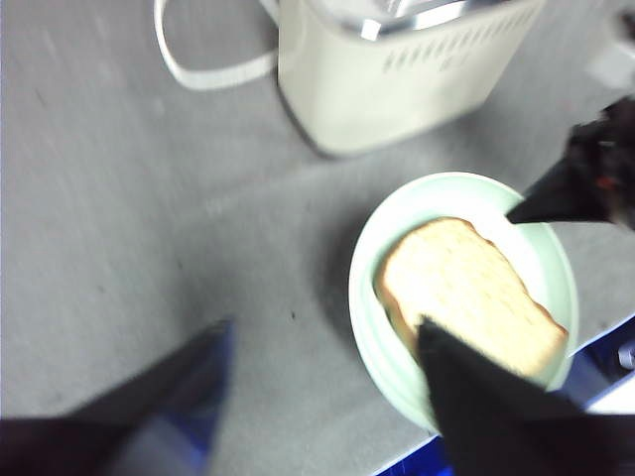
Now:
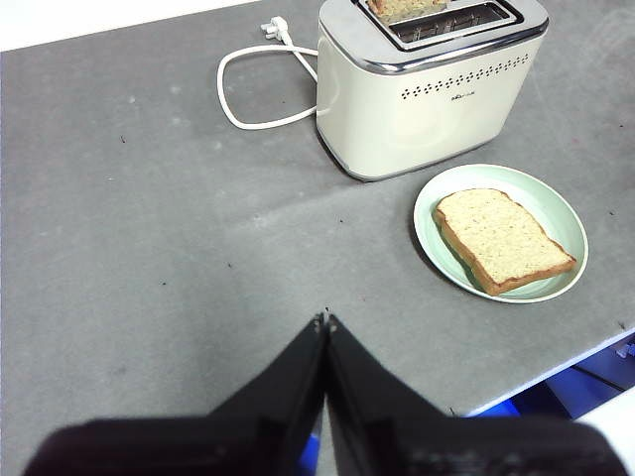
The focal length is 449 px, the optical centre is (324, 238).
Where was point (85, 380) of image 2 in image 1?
[17, 410]
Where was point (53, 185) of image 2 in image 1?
out of view
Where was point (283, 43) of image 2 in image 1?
out of view
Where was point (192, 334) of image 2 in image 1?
[139, 351]
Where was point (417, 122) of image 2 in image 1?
[399, 95]
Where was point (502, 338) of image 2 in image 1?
hidden
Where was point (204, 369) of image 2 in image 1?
hidden
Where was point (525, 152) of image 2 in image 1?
[514, 118]
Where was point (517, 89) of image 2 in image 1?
[515, 51]
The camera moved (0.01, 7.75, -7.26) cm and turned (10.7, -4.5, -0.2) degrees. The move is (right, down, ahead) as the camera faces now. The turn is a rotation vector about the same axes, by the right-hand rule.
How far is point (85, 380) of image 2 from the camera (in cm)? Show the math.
Match in image 1: (17, 410)
Lens distortion: small
With the camera's turn undone = (17, 410) rotated by (-10.7, 4.5, 0.2) degrees = (40, 502)
Parallax in y = 502 - 380 = 122 px
Pixels from centre = 502 - 238 = 264 px
Depth = (focal length * move down - pixels from centre * move ahead) / parallax = (449 * 7.75 - 264 * (-7.26)) / 122 = (3479.75 - (-1916.64)) / 122 = 5396.39 / 122 = 44.2 cm
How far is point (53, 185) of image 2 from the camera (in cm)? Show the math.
Match in image 1: out of view, so can't triangulate
Depth by eye ≈ 57.5 cm
